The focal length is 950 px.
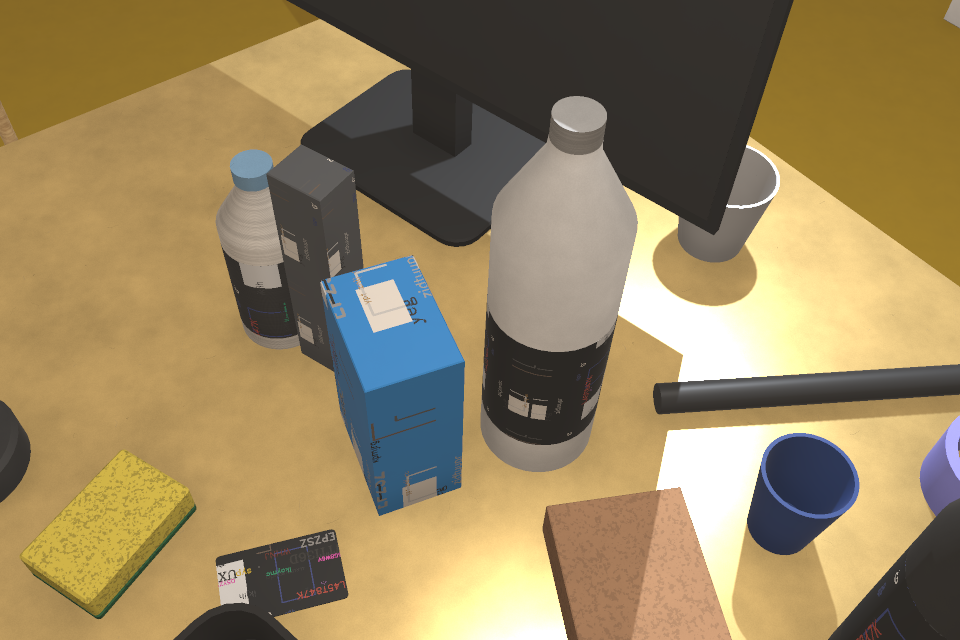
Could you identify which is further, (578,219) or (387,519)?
(387,519)

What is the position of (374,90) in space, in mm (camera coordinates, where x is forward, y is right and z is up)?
(991, -110, 239)

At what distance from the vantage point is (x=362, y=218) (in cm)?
88.9

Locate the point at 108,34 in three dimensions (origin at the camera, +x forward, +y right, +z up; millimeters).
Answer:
(2603, -1017, 781)

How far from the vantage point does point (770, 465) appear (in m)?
0.68

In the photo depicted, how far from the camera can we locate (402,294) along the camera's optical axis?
621 millimetres

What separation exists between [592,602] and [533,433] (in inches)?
4.92

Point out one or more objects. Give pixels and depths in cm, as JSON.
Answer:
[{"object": "cup", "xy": [803, 486], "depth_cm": 69.6}, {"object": "monitor", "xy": [530, 60], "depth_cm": 76.7}]

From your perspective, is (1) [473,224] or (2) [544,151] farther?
(1) [473,224]

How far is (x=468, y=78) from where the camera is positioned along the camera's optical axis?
0.83 meters

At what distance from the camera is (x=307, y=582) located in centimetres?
66.7

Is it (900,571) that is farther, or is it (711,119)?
(711,119)

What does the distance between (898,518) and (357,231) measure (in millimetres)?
455

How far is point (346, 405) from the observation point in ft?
2.28

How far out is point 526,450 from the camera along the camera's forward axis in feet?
2.31

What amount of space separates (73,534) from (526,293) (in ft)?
1.17

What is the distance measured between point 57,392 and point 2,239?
189 millimetres

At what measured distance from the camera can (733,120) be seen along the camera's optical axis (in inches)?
26.49
